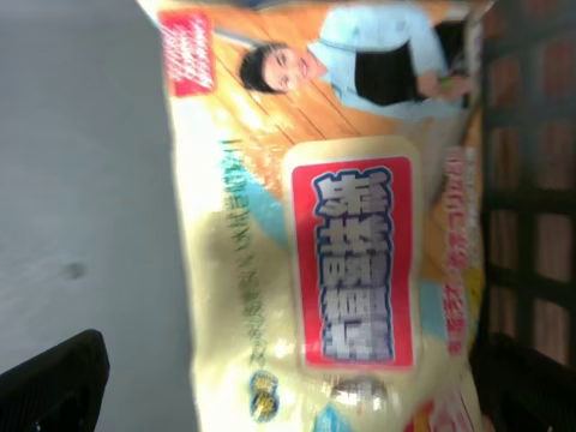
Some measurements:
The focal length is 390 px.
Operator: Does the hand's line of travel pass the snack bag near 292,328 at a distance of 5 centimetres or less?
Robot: Yes.
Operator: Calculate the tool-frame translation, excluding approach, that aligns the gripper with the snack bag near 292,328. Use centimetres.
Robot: Move the gripper 0.1 centimetres right and 2.7 centimetres down.
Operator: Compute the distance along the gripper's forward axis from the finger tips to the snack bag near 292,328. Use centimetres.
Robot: About 3.9 centimetres along the axis.
